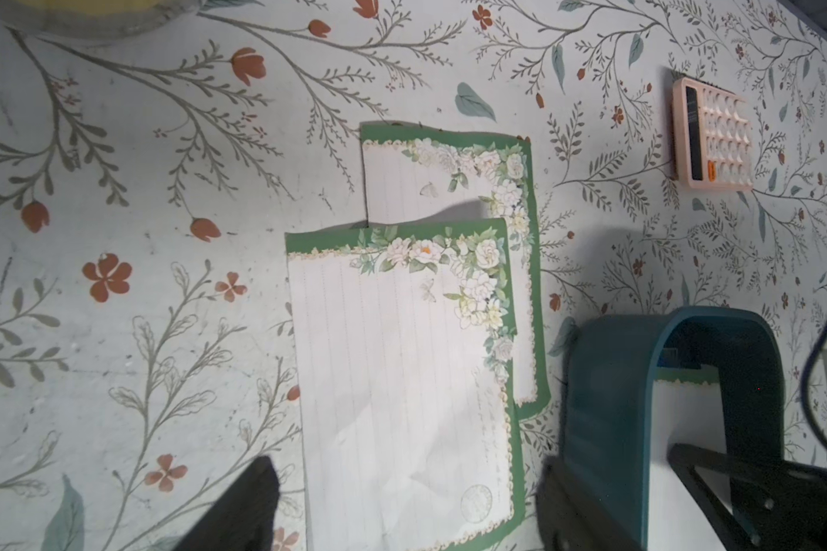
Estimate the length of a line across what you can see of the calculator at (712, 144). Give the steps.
Physical size ≈ 8.7 cm
Edges: (711, 85), (713, 190)
Apparent size = √((713 − 711)² + (190 − 85)²) = 105 px
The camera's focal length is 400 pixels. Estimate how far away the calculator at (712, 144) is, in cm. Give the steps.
Depth = focal length × physical size / apparent size = 400 × 8.7 / 105 = 33.1 cm
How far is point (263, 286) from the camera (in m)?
0.183
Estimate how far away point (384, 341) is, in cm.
20.9
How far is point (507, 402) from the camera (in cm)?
24.4
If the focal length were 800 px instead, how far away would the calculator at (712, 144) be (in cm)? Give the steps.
Depth = focal length × physical size / apparent size = 800 × 8.7 / 105 = 66.3 cm
